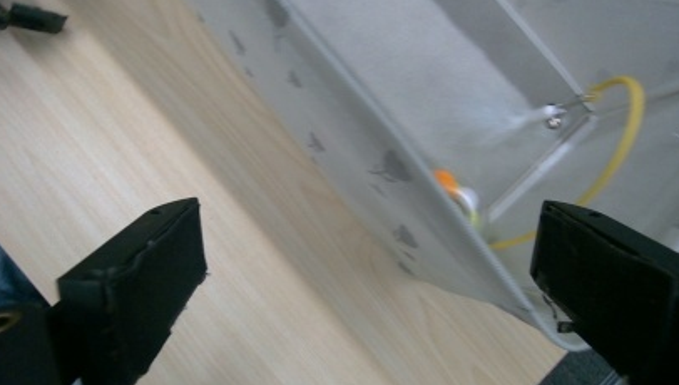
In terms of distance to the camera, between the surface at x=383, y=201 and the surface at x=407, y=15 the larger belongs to the surface at x=407, y=15.
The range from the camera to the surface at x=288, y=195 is 35.3 cm.
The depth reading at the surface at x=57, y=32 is 34.2 cm.
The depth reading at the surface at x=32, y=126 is 33.3 cm.
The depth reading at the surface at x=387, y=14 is 37.9 cm.
